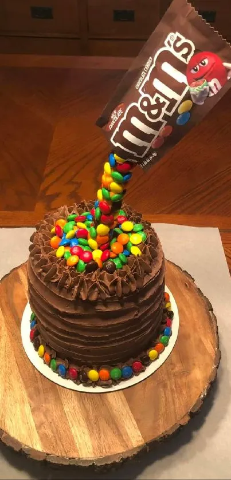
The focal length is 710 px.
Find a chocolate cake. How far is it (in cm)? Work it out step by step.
Location: (94, 305)
Edge pixels: (81, 203), (105, 385)
Size in pixels = sqrt((105 - 81)^2 + (385 - 203)^2) = 184 px
Actual size ≈ 22.1 cm
Distance = focal length * actual size / size in pixels = 710 * 22.1 / 184 = 85.3 cm
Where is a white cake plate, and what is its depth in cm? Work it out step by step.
Location: (96, 389)
Edge pixels: (31, 360), (169, 353)
Size in pixels = sqrt((169 - 31)^2 + (360 - 353)^2) = 138 px
Actual size ≈ 17.9 cm
Distance = focal length * actual size / size in pixels = 710 * 17.9 / 138 = 92.1 cm
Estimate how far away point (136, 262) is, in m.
0.839
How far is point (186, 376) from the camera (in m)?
0.895
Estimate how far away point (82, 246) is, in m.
0.849
